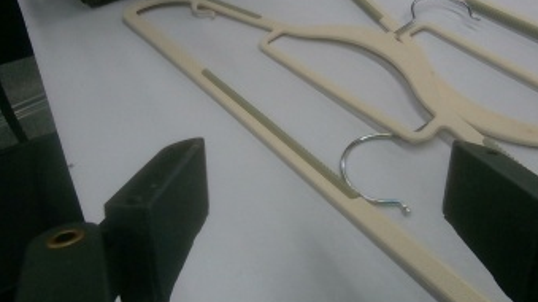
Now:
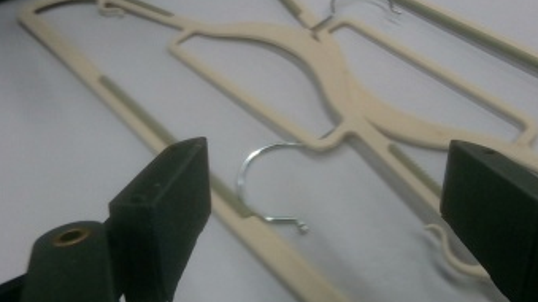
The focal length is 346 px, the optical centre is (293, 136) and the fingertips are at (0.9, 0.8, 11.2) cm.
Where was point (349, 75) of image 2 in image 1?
[436, 75]
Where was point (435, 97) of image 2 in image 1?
[523, 99]
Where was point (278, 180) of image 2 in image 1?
[378, 167]
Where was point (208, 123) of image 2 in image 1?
[305, 114]
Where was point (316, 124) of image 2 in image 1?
[409, 119]
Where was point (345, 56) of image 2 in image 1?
[429, 58]
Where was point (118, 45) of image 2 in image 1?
[214, 43]
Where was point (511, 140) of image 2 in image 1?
out of view
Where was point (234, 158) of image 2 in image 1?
[334, 146]
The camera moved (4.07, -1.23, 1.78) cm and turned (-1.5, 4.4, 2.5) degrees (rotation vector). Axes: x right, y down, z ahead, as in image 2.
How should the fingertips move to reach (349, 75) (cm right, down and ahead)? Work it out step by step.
Match in image 1: (436, 75)
Lens distortion: small
With the camera's turn undone = (436, 75) rotated by (1.5, -4.4, -2.5) degrees = (404, 62)
Shift in x = 404 - 349 = 55 px
Pixels from centre = 404 - 293 = 111 px
Depth = (focal length × move right - pixels from centre × move ahead) / shift = (346 × 4.07 - 111 × 1.78) / 55 = (1408.22 - 197.58) / 55 = 1210.64 / 55 = 22.0 cm
Right of the camera = (x - centre x) × depth / focal length = (349 - 293) × 22.0 / 346 = 3.6 cm
Down from the camera = (y - centre y) × depth / focal length = (75 - 136) × 22.0 / 346 = -3.9 cm
Offset = (right, down, depth) - fingertips = (3.6, -3.9, 22.0) - (0.9, 0.8, 11.2) = (2.7, -4.7, 10.8) cm
Between the fingers? no
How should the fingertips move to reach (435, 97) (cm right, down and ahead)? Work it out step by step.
Match in image 1: (523, 99)
Lens distortion: small
With the camera's turn undone = (523, 99) rotated by (1.5, -4.4, -2.5) degrees = (485, 83)
Shift in x = 485 - 435 = 50 px
Pixels from centre = 485 - 293 = 192 px
Depth = (focal length × move right - pixels from centre × move ahead) / shift = (346 × 4.07 - 192 × 1.78) / 50 = (1408.22 - 341.76) / 50 = 1066.46 / 50 = 21.3 cm
Right of the camera = (x - centre x) × depth / focal length = (435 - 293) × 21.3 / 346 = 8.7 cm
Down from the camera = (y - centre y) × depth / focal length = (97 - 136) × 21.3 / 346 = -2.4 cm
Offset = (right, down, depth) - fingertips = (8.7, -2.4, 21.3) - (0.9, 0.8, 11.2) = (7.8, -3.2, 10.1) cm
Between the fingers? no
